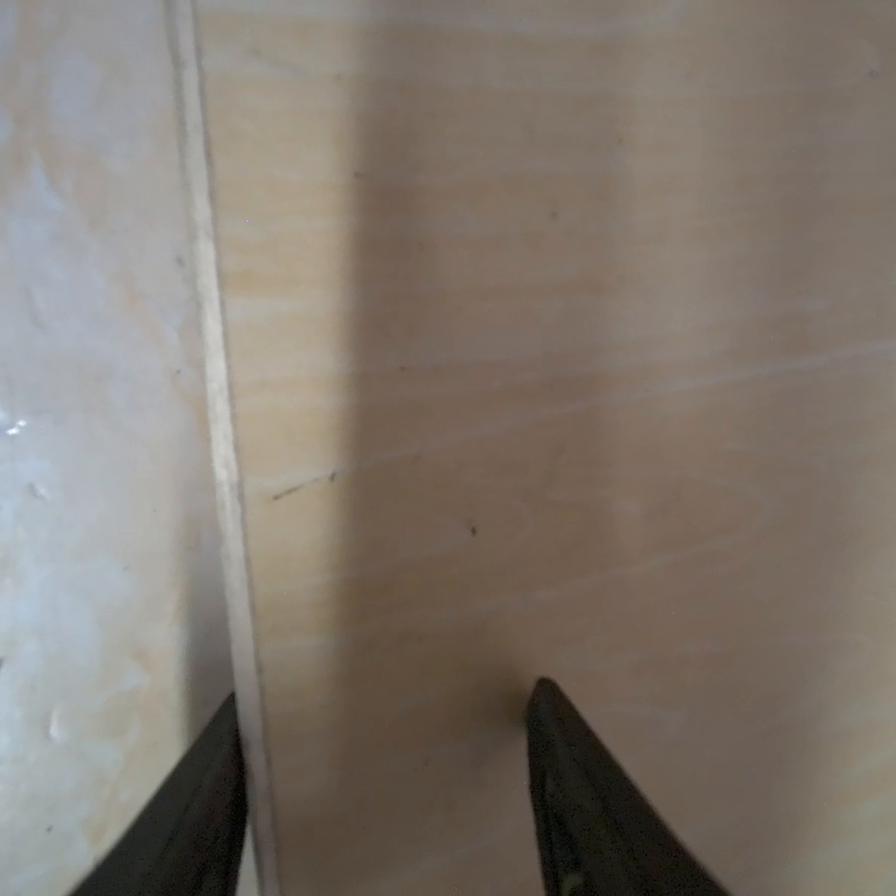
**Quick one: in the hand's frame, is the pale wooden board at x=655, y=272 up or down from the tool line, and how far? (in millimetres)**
In the gripper's own frame, the vertical correction needed to align with the pale wooden board at x=655, y=272 is 71 millimetres up.

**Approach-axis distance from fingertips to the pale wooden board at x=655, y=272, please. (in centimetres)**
Roughly 4.2 centimetres ahead of the tips.

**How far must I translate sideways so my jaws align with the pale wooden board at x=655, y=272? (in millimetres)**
For the pale wooden board at x=655, y=272: 54 millimetres to the right.

